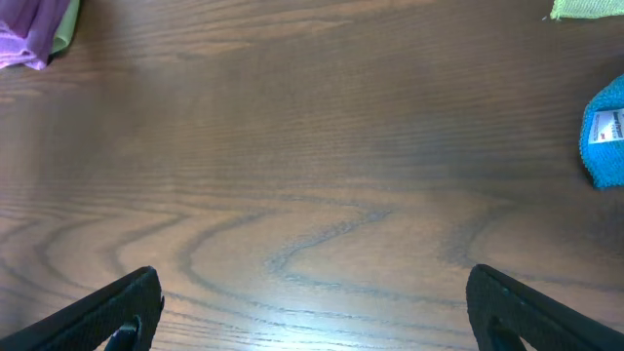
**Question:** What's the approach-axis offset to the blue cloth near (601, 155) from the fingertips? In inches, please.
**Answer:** 4.7 inches

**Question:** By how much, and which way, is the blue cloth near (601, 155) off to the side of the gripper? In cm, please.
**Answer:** 18.9 centimeters to the right

